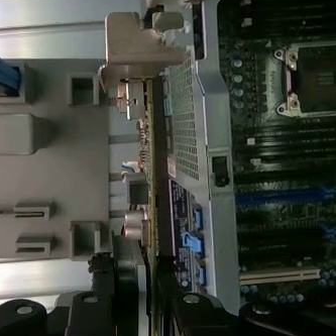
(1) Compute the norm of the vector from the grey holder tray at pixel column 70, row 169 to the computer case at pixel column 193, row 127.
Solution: Estimated: 170 mm.
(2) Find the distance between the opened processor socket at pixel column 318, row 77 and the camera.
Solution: I'd estimate 421 mm.
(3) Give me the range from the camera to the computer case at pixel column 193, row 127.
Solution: 287 mm or so.
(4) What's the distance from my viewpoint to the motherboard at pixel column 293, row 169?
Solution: 427 mm, roughly.
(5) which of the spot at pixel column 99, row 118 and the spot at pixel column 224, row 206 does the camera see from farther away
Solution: The spot at pixel column 99, row 118 is further.
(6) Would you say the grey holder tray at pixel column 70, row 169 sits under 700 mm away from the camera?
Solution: Yes.
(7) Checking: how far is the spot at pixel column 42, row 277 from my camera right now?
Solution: I'd estimate 417 mm.
